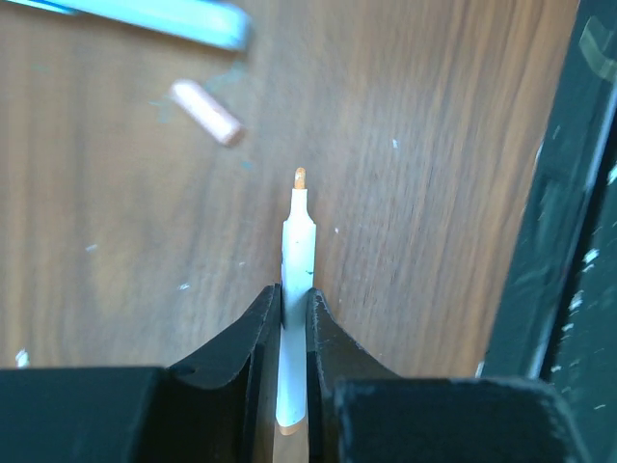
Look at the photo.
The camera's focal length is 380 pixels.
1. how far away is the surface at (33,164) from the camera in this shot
It's about 6.7 in away.
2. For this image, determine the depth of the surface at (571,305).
Somewhere near 7.5 in.
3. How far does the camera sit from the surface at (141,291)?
I'd estimate 7.1 in.
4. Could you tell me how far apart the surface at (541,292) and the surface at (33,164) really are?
That's roughly 10.0 in.
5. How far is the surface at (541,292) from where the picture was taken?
Roughly 7.6 in from the viewpoint.
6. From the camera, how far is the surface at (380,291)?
Its depth is about 7.3 in.
